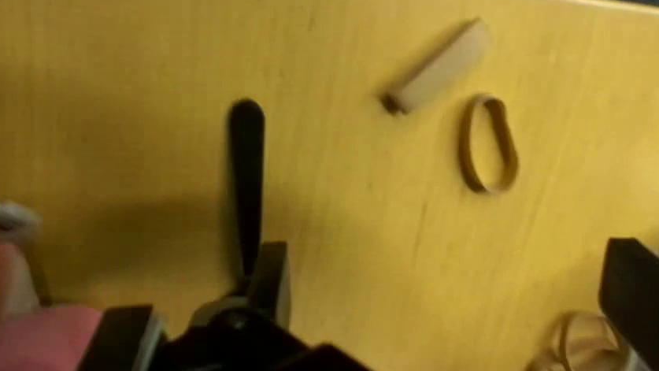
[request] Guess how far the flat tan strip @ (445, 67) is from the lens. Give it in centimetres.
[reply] 27.8
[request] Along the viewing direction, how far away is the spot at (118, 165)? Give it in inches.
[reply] 11.2
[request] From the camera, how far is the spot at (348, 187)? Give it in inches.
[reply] 11.9
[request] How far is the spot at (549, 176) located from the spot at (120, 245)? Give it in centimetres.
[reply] 23.0
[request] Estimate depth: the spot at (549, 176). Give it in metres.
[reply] 0.312
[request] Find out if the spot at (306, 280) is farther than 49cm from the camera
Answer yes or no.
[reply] no
